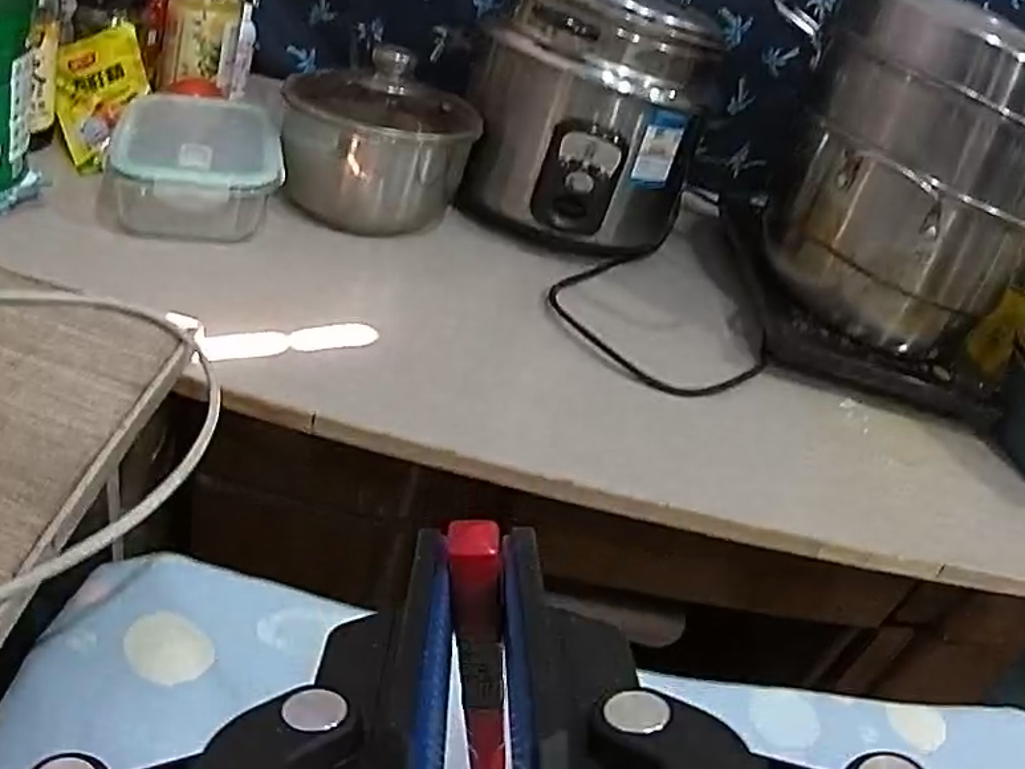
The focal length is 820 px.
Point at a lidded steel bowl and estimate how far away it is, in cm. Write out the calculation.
Pixel: (373, 141)
Edge pixels: (281, 141), (474, 141)
Span in pixels = 474 − 281 = 193 px
Real span ≈ 17.0 cm
Depth = focal length × real span ÷ span in pixels = 820 × 17.0 ÷ 193 = 72.2 cm
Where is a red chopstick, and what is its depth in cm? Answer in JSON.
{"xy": [474, 561], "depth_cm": 10.8}
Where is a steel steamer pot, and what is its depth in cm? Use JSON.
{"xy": [926, 155], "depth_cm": 61.3}
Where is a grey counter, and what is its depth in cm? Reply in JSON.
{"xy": [474, 353], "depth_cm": 61.5}
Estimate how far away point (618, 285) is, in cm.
78.0
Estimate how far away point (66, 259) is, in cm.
57.8
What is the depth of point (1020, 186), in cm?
60.3
